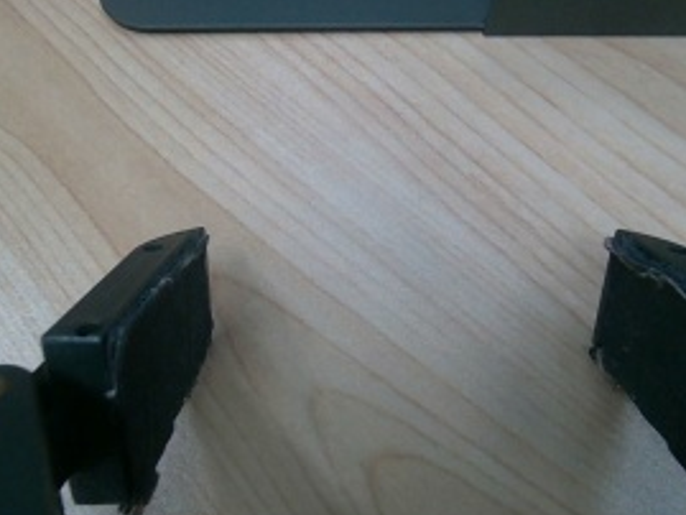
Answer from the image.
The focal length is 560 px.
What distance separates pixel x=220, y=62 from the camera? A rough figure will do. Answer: About 14 cm
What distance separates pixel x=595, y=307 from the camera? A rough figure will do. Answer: About 11 cm
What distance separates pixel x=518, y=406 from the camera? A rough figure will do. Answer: About 10 cm
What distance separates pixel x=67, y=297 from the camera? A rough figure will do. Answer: About 11 cm
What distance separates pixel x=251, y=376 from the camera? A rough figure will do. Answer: About 10 cm
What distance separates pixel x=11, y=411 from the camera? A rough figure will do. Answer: About 5 cm
